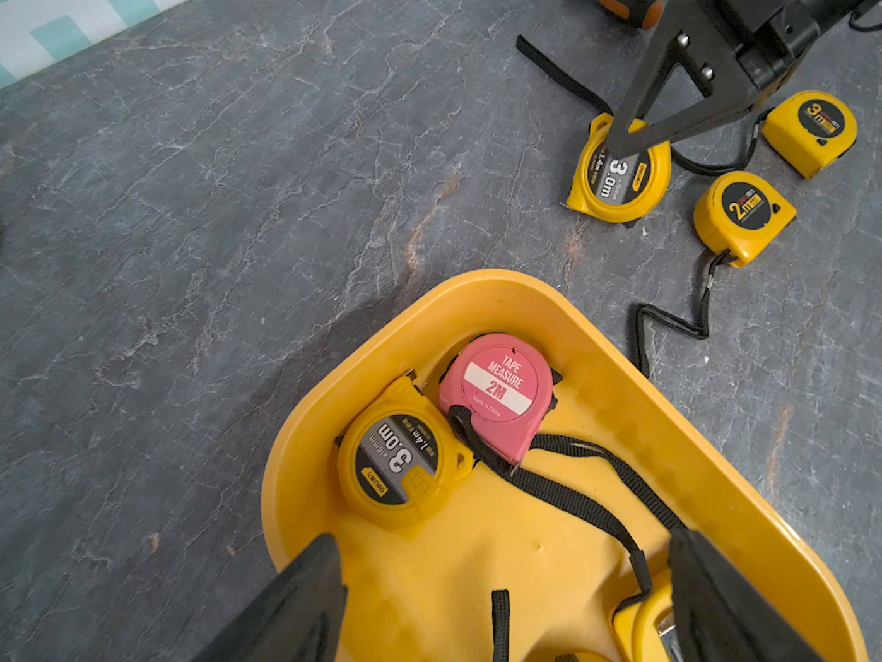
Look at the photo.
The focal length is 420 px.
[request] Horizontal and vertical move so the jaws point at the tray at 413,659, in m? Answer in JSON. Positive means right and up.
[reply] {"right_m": -0.040, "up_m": -0.125}
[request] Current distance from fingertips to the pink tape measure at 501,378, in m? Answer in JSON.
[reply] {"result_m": 0.139}
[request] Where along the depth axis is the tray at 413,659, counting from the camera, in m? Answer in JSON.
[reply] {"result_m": 0.190}
